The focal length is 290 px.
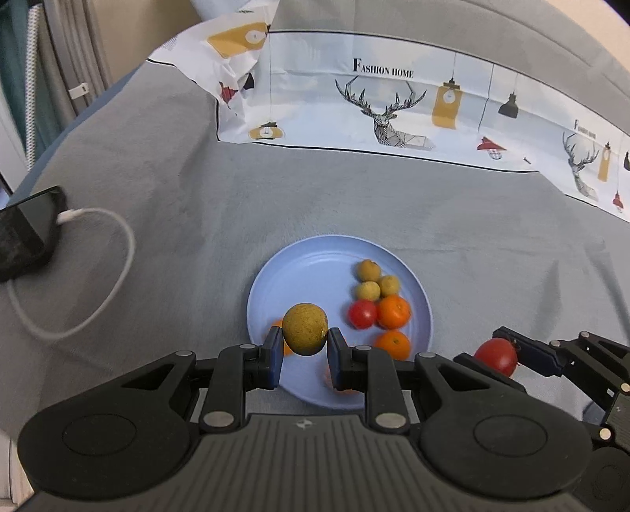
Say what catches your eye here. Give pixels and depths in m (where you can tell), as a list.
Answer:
- light blue plate (315, 271): 0.330 m
- round yellow-brown fruit (305, 329): 0.134 m
- white printed cloth (393, 110): 0.538 m
- small tomato (362, 314): 0.288 m
- black phone (28, 232)
- large red tomato (497, 355)

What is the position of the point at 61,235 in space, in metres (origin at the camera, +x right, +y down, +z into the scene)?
(-0.186, -0.021, 0.163)

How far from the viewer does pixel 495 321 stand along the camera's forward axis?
313mm

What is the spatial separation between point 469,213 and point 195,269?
40.9 centimetres

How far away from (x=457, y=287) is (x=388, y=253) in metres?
0.108

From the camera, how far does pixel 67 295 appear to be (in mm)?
151

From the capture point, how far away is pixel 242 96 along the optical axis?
1.674 feet

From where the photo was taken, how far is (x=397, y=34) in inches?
16.24

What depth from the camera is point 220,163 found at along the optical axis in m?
0.414

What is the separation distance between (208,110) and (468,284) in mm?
427

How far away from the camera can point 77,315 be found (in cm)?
15.3

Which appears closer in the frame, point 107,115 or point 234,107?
point 107,115

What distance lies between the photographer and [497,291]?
0.339 m

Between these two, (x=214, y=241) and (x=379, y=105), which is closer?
(x=214, y=241)

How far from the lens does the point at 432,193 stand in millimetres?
433

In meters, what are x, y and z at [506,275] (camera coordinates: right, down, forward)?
(0.288, 0.017, 0.354)

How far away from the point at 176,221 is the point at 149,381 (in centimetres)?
24.2
